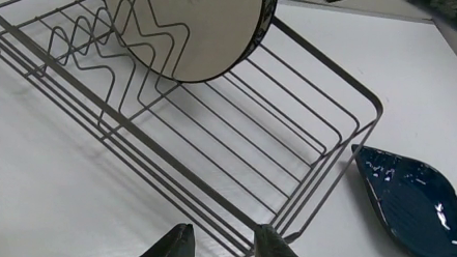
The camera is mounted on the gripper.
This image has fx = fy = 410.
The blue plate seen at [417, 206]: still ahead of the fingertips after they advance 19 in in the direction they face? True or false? false
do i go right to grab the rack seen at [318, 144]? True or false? true
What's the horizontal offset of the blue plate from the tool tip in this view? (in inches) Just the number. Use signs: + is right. 9.2
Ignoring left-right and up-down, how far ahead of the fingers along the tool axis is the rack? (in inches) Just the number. 12.0
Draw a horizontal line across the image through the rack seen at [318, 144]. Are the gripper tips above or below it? below
